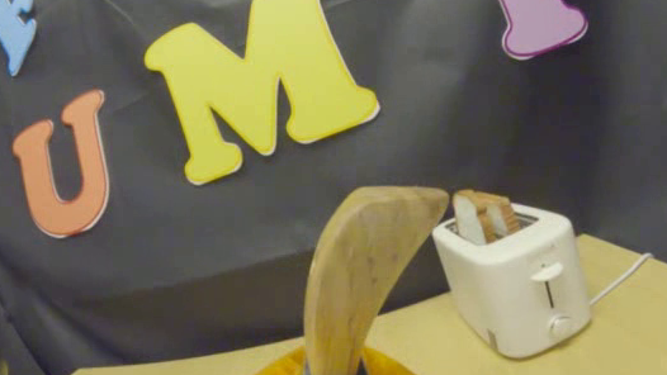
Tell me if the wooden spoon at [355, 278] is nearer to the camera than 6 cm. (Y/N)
N

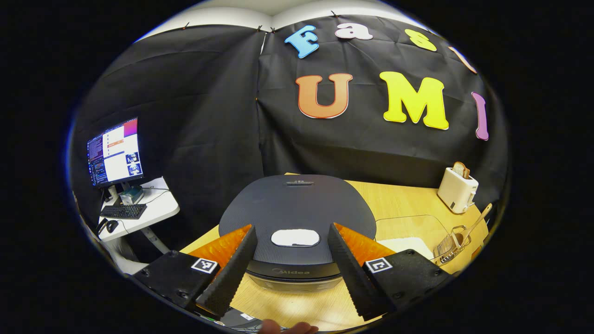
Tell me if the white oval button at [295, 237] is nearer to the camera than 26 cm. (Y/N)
Y

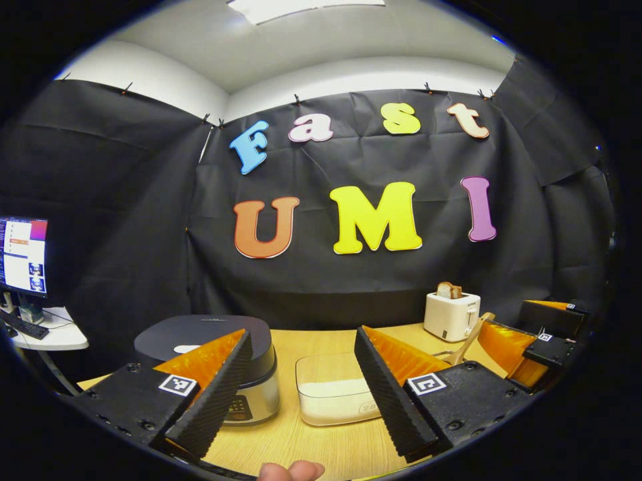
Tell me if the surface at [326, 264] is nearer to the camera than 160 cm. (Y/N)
Y

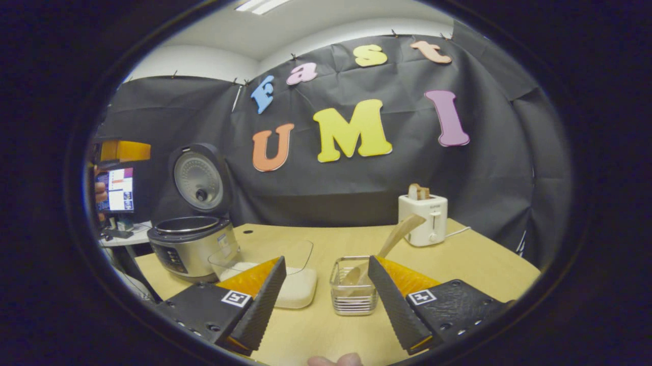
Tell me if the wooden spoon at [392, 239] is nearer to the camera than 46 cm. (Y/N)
Y

